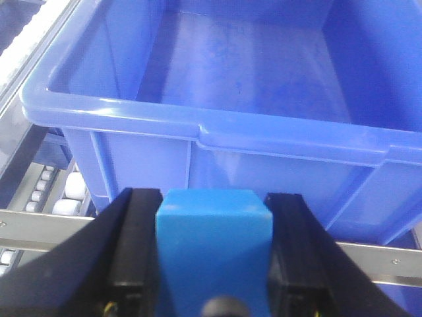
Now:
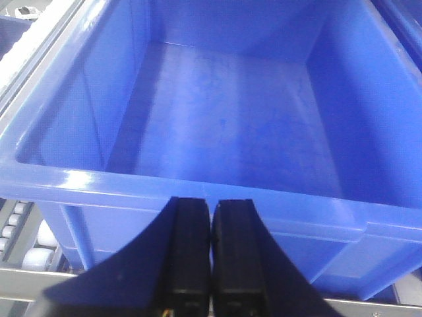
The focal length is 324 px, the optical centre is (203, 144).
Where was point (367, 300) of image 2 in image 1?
[387, 244]
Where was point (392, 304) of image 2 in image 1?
[412, 249]
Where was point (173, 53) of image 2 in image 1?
[188, 21]
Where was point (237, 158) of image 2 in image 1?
hidden
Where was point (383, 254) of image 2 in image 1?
[404, 190]
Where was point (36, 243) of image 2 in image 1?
[64, 195]
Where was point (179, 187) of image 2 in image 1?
[204, 116]
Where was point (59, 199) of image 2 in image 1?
[89, 125]
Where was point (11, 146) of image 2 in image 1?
[43, 78]
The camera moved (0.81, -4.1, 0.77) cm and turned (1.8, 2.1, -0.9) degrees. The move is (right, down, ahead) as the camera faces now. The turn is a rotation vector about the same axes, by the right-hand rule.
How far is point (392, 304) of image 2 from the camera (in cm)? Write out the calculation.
In image 1: (412, 249)
Lens distortion: small
Without the rotation = (412, 249) rotated by (-1.8, -2.1, 0.9) degrees = (396, 261)
Disparity in y = 261 − 304 = -43 px
Pixels from centre = 261 − 144 = 117 px
Depth = (focal length × move down − pixels from centre × move ahead) / disparity = (324 × (-4.1) − 117 × 0.77) / (-43) = (-1328.4 − 90.09) / (-43) = -1418.49 / (-43) = 33.0 cm
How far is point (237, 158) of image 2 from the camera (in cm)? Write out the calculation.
In image 1: hidden, so can't triangulate
Depth ≈ 45.9 cm
